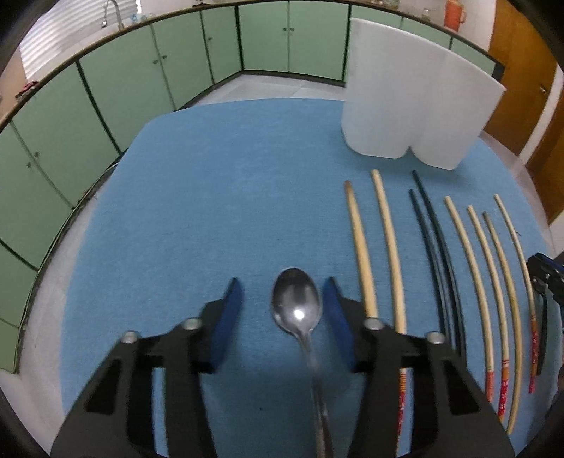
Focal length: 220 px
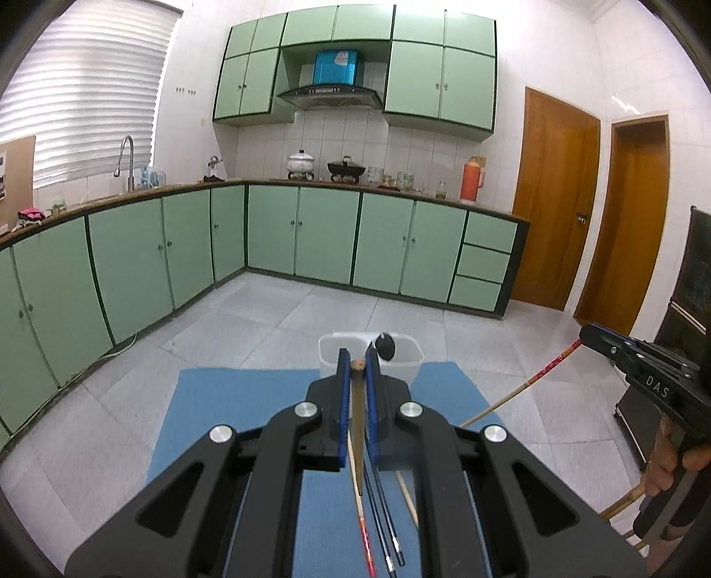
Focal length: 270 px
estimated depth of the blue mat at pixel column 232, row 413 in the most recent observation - 14.8 in
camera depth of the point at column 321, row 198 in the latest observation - 73.6 in
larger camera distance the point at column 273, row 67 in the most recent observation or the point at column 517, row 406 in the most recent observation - the point at column 273, row 67 in the most recent observation
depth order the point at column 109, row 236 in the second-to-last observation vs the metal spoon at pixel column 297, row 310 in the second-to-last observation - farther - the point at column 109, row 236 in the second-to-last observation
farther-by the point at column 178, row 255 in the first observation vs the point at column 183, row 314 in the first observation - 0.9 in
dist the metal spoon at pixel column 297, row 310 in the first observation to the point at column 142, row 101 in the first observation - 56.0 in
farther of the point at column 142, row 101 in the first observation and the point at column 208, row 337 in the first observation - the point at column 142, row 101 in the first observation
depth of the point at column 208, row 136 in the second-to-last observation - 8.3 in
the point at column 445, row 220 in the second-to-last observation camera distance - 5.9 in
